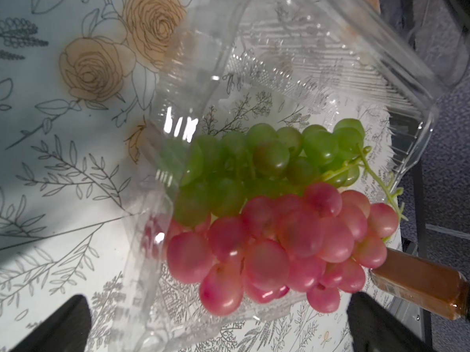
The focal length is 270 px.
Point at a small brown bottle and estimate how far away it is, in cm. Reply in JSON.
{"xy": [428, 287], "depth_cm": 30.0}
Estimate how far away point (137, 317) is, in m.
0.142
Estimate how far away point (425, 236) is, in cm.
46.0
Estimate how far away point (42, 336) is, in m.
0.071
